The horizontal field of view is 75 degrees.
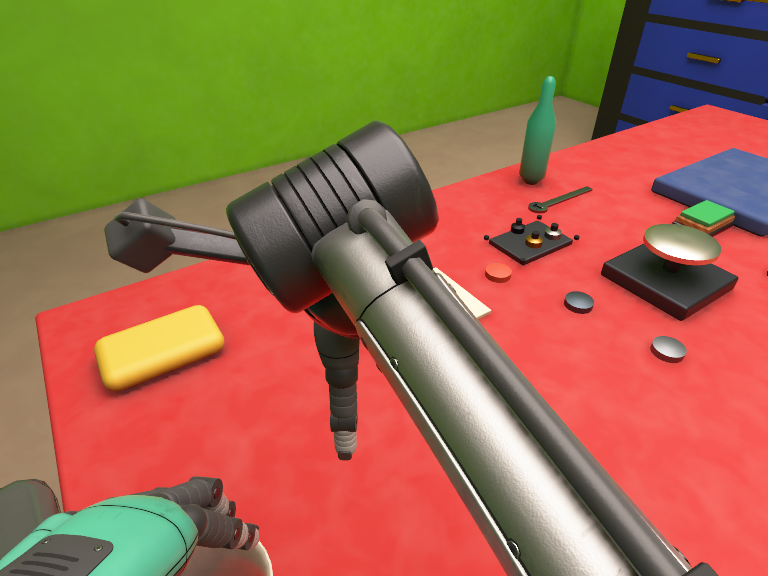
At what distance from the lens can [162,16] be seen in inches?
94.14

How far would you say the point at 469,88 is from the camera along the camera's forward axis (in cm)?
364.5

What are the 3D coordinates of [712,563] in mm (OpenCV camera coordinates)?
(316, 265, 483)

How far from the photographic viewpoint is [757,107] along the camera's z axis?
232.2cm

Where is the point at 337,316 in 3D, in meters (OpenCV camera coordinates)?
(-0.020, 0.012, 0.214)

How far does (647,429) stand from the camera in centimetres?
60.7

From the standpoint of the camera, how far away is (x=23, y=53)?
218.1cm

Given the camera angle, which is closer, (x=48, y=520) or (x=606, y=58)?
(x=48, y=520)

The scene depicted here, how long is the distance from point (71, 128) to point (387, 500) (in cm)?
261.4

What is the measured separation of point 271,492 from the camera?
1.783 feet

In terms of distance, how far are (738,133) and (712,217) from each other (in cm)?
64.9

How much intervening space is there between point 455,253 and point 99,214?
2360 mm

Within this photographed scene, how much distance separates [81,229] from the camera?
248.8 cm

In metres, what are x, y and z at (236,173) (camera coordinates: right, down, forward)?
(-0.882, -0.685, 2.995)

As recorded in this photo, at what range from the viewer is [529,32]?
3.688 meters

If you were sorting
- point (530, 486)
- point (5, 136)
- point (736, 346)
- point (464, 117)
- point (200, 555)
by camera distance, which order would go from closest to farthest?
point (530, 486) < point (200, 555) < point (736, 346) < point (5, 136) < point (464, 117)

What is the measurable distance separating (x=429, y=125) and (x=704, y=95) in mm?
1706

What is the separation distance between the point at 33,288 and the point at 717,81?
3.260 m

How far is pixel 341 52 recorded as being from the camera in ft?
9.751

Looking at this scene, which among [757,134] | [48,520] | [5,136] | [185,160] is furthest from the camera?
[185,160]

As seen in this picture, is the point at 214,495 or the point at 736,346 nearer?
the point at 214,495

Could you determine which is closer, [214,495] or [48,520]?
[48,520]

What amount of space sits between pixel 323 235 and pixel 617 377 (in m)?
0.618
